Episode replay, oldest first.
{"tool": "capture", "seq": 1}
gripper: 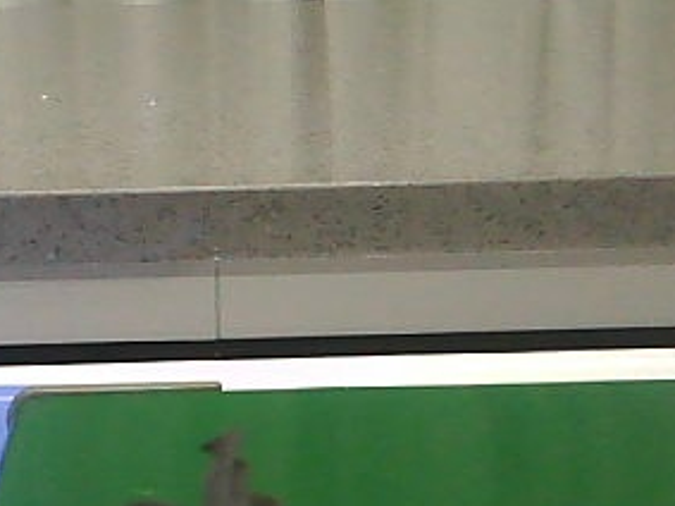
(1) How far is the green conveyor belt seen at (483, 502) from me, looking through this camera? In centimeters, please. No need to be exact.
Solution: 37
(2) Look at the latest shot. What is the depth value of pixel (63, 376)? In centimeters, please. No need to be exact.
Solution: 60
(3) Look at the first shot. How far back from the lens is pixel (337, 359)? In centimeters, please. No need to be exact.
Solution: 62
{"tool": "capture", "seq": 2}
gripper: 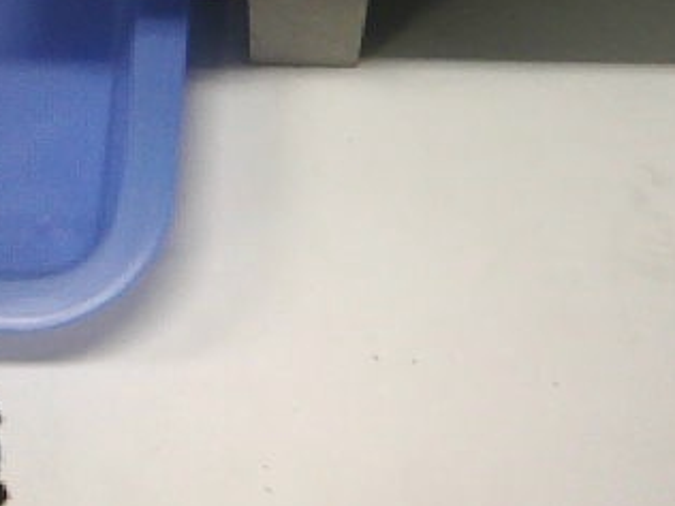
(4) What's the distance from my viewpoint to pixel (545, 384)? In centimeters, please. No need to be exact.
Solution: 30
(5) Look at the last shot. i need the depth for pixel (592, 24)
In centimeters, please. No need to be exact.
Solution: 34
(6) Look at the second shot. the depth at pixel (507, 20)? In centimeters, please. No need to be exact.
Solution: 34
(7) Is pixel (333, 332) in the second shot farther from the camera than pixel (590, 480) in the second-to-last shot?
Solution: Nope.
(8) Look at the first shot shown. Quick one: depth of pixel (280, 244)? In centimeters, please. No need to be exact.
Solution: 60
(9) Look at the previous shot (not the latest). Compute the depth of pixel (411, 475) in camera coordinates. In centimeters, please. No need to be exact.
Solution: 38
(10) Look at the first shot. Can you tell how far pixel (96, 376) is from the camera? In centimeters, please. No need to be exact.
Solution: 60
